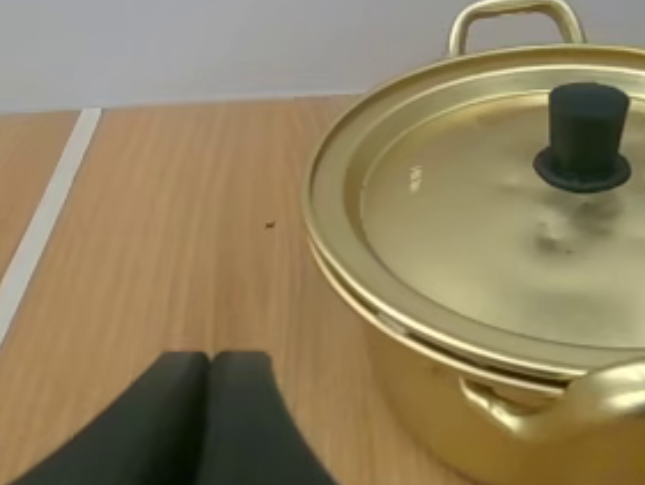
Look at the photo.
What depth does the camera see the surface at (x=235, y=166) at? [centimetres] -> The z-distance from the camera to the surface at (x=235, y=166) is 42.7 centimetres.
What depth does the camera see the pot near (x=607, y=306) at? [centimetres] -> The z-distance from the camera to the pot near (x=607, y=306) is 22.6 centimetres.
What depth does the camera see the surface at (x=159, y=182) at? [centimetres] -> The z-distance from the camera to the surface at (x=159, y=182) is 42.0 centimetres.
What depth does the camera see the surface at (x=281, y=306) at? [centimetres] -> The z-distance from the camera to the surface at (x=281, y=306) is 34.3 centimetres.
What depth does the camera see the surface at (x=549, y=58) at? [centimetres] -> The z-distance from the camera to the surface at (x=549, y=58) is 32.9 centimetres.
What depth does the camera see the surface at (x=329, y=233) at? [centimetres] -> The z-distance from the camera to the surface at (x=329, y=233) is 26.0 centimetres.
Let me know the depth of the surface at (x=556, y=3). [centimetres] -> The depth of the surface at (x=556, y=3) is 33.7 centimetres.
